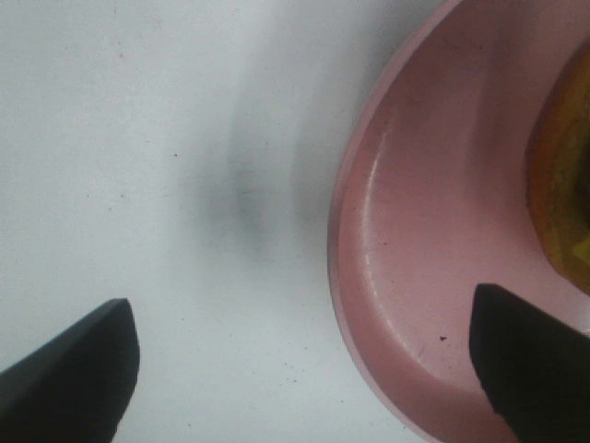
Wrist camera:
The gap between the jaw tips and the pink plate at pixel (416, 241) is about 3 inches.
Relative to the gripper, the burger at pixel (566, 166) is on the right.
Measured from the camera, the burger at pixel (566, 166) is 6 inches away.
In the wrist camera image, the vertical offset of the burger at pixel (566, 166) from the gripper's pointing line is 1 inch up.
